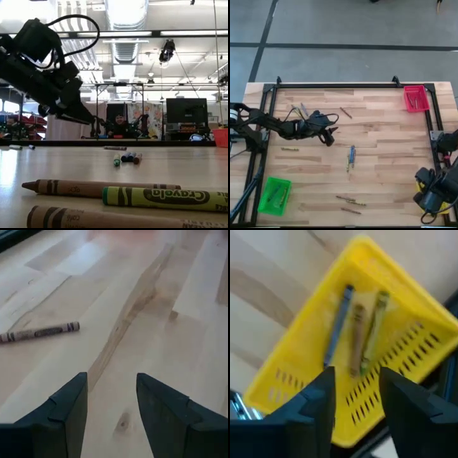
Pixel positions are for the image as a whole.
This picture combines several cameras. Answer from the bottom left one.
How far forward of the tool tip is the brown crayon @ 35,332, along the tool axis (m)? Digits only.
0.107
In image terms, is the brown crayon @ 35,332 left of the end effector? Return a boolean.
True
